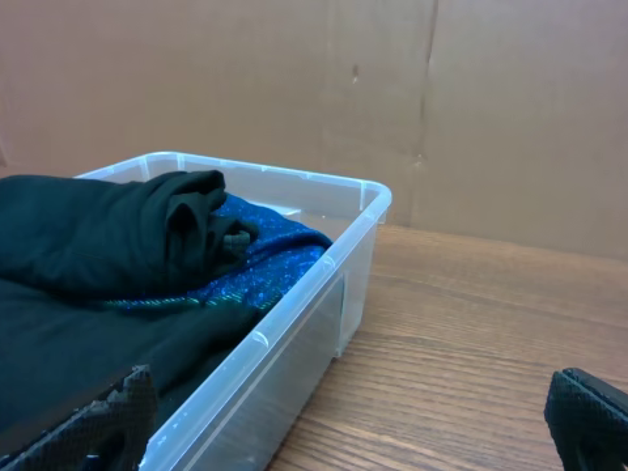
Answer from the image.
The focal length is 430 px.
Q: Not the pixel distance, the real one: how far is point (424,393) from point (278,359), in centimetres? Roughly is fine. Don't use digits.
A: Seventeen centimetres.
Q: What depth does the camera see point (480,249) at, in centimetres? Roughly is fine. Don't use digits.
A: Fifty-seven centimetres.
Q: Depth check: which is nearer the camera, point (450,267) or the black clothes at (80,236)?
A: The black clothes at (80,236).
Q: What's the range from the camera to point (278,359), in centimetres? Roughly is fine. Don't use digits.
A: Twenty-two centimetres.
Q: For this image, determine the depth of point (196,58). In centimetres, please. Roughly is fine. Don't use digits.
A: Sixty-seven centimetres.
Q: Depth of point (169,310) from the viewer, in centimetres? Roughly is fine. Don't use digits.
A: Twenty-five centimetres.
Q: What's the camera's distance to point (418,342), in centimetres? Roughly is fine. Don't use digits.
A: Forty centimetres.
